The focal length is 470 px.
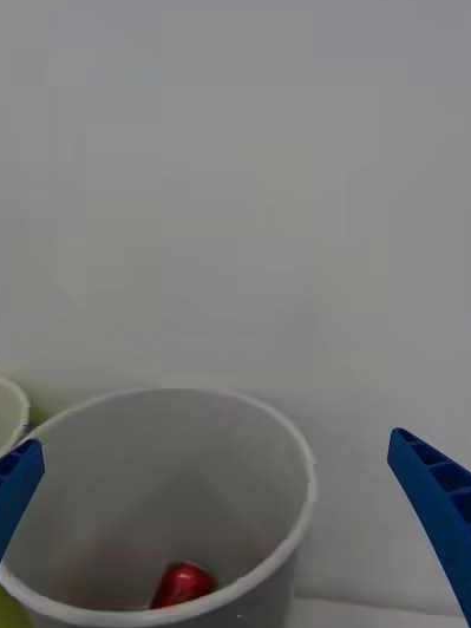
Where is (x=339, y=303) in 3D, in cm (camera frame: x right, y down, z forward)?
(7.5, -0.7, 33.9)

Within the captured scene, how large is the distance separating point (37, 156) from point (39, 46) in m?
0.071

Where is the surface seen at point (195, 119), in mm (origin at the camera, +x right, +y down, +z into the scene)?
(-27, -128, 304)

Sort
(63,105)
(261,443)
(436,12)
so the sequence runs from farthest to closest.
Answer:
(261,443), (63,105), (436,12)

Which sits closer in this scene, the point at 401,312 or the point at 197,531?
the point at 401,312

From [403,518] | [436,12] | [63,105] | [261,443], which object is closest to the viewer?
[436,12]

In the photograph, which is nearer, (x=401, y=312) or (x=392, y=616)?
(x=401, y=312)

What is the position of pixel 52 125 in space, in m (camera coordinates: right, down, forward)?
(-0.128, -0.132, 0.319)

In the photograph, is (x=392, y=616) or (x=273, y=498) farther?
(x=392, y=616)

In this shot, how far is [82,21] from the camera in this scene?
11.50 inches

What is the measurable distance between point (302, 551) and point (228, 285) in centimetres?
27.7

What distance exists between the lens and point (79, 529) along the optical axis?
0.375m

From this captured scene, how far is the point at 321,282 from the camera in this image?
0.335m

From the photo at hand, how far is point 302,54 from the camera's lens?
28.2 cm

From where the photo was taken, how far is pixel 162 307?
0.361 metres

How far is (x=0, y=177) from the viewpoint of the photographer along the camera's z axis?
0.339 metres

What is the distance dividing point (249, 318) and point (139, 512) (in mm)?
209

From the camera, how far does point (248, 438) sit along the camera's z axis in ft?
1.214

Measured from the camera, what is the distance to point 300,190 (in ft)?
1.025

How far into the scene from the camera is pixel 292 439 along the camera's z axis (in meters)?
0.330

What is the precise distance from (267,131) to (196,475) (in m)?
0.284

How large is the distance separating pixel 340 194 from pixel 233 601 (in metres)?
0.244

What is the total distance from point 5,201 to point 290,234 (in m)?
0.217
